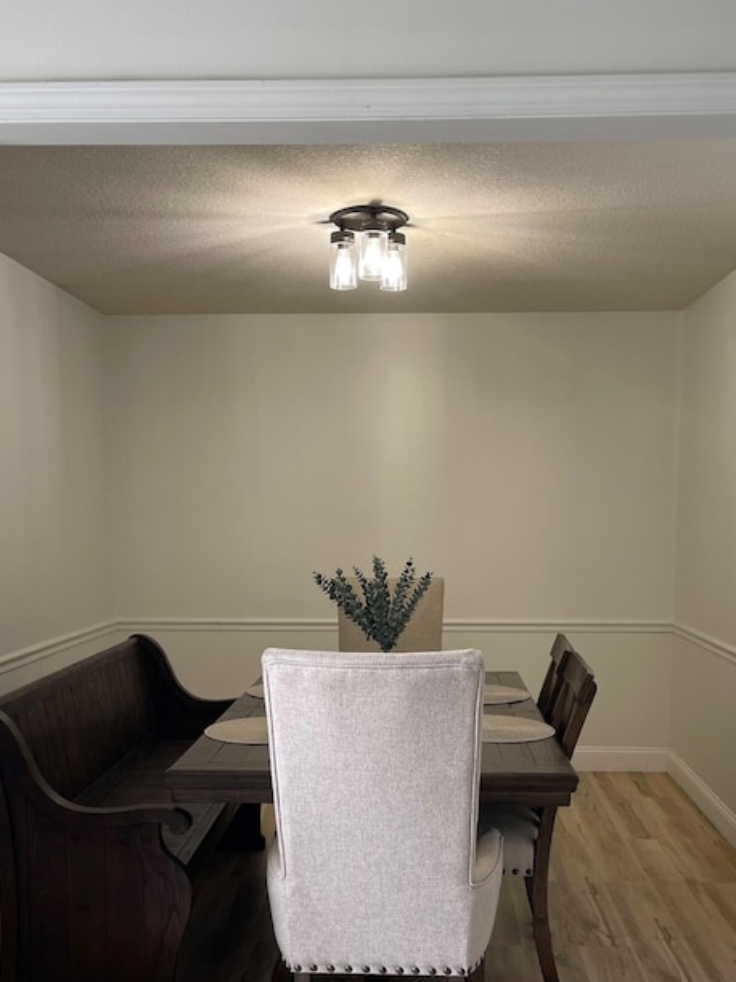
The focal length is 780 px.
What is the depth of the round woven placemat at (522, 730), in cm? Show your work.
Endpoints: (481, 728), (554, 732)
True size ≈ 22.3 cm
Size in pixels = √((554 - 481)² + (732 - 728)²) = 73 px
Distance = focal length · true size / size in pixels = 780 · 22.3 / 73 = 238.3 cm
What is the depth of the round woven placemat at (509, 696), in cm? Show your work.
Endpoints: (483, 694), (530, 694)
True size ≈ 17.4 cm
Size in pixels = 530 - 483 = 47 px
Distance = focal length · true size / size in pixels = 780 · 17.4 / 47 = 288.8 cm
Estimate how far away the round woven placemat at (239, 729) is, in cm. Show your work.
Endpoints: (203, 732), (267, 732)
True size ≈ 19.3 cm
Size in pixels = 267 - 203 = 64 px
Distance = focal length · true size / size in pixels = 780 · 19.3 / 64 = 235.2 cm
